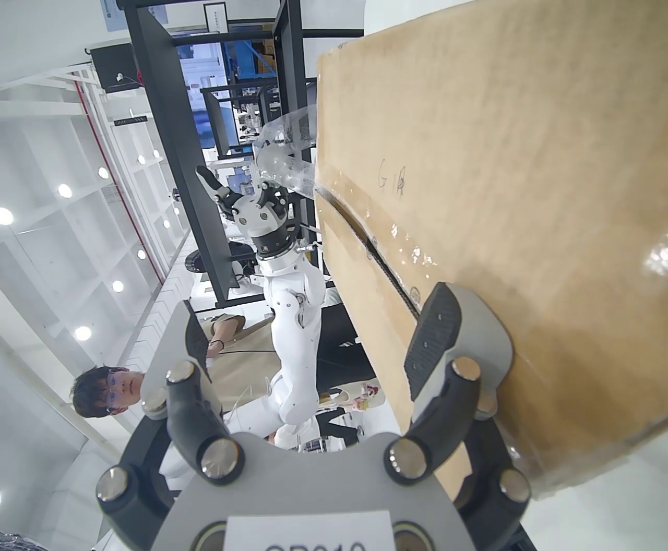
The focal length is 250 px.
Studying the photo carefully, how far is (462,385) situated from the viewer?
0.068 metres

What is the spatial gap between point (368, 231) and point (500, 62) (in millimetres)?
118

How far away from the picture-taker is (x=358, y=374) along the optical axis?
93.3cm

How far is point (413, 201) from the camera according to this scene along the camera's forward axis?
0.125 metres

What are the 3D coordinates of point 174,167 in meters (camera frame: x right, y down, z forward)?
(-0.375, -0.245, 0.610)

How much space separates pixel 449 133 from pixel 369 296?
13.6cm

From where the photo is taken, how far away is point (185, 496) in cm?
4.9

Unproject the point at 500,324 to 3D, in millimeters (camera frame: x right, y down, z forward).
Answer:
(57, 19, 80)

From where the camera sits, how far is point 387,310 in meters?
0.174

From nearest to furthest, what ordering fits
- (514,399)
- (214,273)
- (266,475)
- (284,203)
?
(266,475)
(514,399)
(284,203)
(214,273)

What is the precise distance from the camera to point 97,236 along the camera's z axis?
4.162m

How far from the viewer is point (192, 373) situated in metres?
0.076

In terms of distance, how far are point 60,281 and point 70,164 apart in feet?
6.244

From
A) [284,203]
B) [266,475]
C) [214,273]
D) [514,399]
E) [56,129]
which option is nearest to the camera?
[266,475]

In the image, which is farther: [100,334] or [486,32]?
[100,334]

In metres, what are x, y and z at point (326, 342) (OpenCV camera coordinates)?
(0.002, 0.290, 0.967)

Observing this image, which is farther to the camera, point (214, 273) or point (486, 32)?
point (214, 273)

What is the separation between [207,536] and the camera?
44mm

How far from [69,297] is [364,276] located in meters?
5.135

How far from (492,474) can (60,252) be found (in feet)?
17.357

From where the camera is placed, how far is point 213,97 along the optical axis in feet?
4.472

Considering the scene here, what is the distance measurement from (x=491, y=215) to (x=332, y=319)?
3.101 ft

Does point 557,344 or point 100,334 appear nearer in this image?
point 557,344
